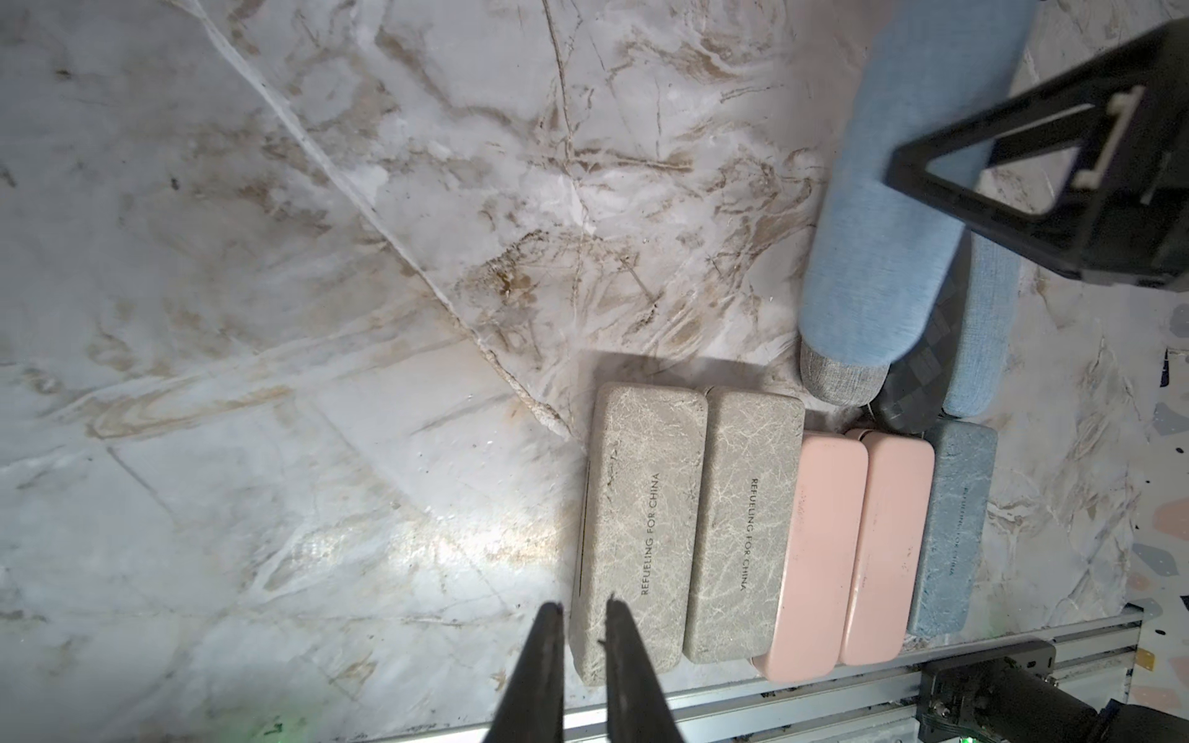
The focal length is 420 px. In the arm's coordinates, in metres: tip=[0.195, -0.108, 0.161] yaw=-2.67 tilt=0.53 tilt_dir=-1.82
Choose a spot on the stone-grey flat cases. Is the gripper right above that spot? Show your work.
Stone-grey flat cases: pixel (644, 527)
Going straight down, the gripper lands at: (490, 461)
Offset right in the image ≈ 0.078 m
Offset up in the image ≈ -0.033 m
Image right, in the arm's axes = (cos(yaw), sin(yaw)) = (cos(-2.67), sin(-2.67)) = (-0.891, -0.454)
Image up, in the arm's axes = (-sin(yaw), cos(yaw)) = (0.454, -0.891)
Move = offset right × image right + offset up × image up = 0.078 × (-0.891, -0.454) + (-0.033) × (0.454, -0.891) = (-0.084, -0.006) m
Goal = tip + move = (0.195, -0.108) + (-0.084, -0.006) = (0.111, -0.114) m
Length of the move = √((-0.084)² + (-0.006)²) = 0.084 m
Lined up (within 0.02 m)? 0.084 ≥ 0.02, so no
